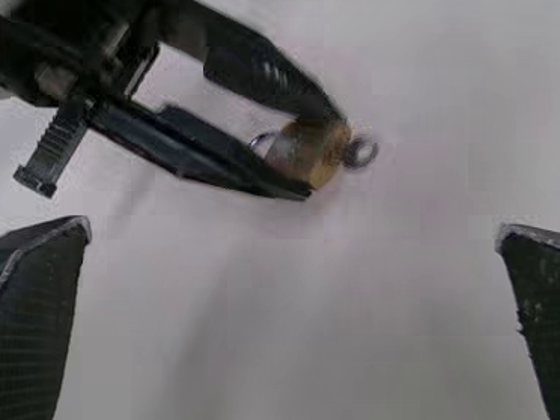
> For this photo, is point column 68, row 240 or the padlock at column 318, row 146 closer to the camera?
The nearer one is point column 68, row 240.
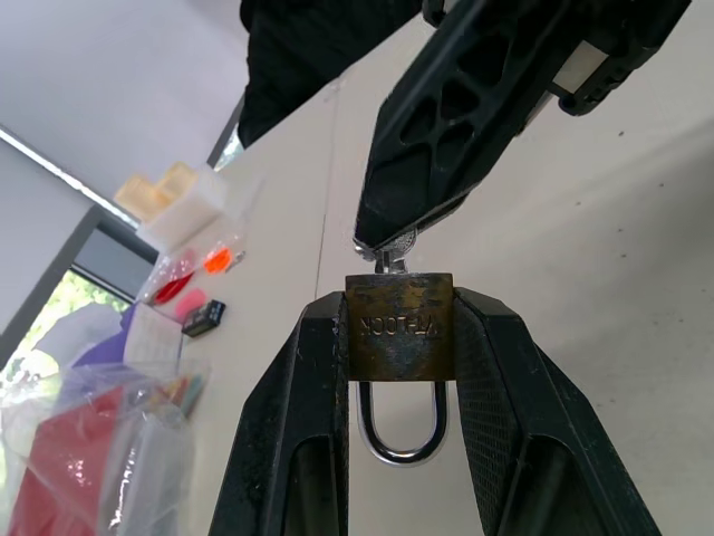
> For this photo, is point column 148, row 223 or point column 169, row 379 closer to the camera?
The nearer one is point column 169, row 379.
